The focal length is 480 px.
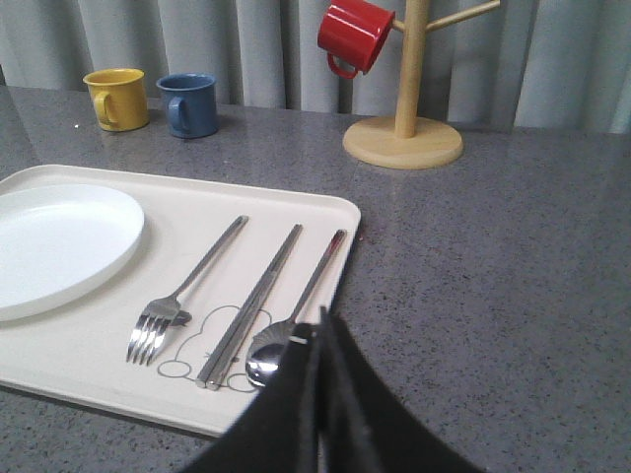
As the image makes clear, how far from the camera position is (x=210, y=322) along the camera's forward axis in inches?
13.67

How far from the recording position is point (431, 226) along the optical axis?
17.87 inches

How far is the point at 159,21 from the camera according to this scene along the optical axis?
2.455 feet

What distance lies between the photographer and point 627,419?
278mm

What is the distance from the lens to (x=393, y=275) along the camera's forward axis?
39.2 cm

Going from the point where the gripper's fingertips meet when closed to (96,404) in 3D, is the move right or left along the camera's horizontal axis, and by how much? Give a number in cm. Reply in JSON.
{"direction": "left", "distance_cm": 13.0}

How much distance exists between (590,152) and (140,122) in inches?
23.06

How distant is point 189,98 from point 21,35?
0.390m

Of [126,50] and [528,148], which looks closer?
[528,148]

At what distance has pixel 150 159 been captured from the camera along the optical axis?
23.04 inches

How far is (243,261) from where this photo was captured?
0.407 meters

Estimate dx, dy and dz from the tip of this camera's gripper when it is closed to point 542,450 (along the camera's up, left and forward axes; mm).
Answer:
(-89, -120, 146)

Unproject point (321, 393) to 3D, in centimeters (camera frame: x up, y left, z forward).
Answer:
(-3.2, -0.2, 9.2)

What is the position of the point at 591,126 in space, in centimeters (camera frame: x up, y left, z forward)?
(13.5, -38.1, 67.1)

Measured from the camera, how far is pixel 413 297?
36.9 centimetres

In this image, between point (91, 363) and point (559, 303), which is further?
point (559, 303)

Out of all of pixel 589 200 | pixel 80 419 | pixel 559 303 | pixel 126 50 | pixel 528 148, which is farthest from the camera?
pixel 126 50

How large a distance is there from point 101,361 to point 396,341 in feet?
0.640

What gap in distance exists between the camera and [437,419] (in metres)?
0.279

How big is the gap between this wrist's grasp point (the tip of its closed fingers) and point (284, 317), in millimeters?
237

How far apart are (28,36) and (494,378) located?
852 millimetres

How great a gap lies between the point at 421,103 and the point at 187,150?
0.347 meters

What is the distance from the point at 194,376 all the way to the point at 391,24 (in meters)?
0.434

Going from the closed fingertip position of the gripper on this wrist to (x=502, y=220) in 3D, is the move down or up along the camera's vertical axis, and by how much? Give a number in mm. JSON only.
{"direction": "up", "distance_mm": 37}

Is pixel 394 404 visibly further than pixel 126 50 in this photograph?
No

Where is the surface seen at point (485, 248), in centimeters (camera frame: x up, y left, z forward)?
(-2.1, -15.0, 42.2)

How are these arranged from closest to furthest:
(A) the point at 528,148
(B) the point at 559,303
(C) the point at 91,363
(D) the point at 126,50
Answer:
(C) the point at 91,363 → (B) the point at 559,303 → (A) the point at 528,148 → (D) the point at 126,50
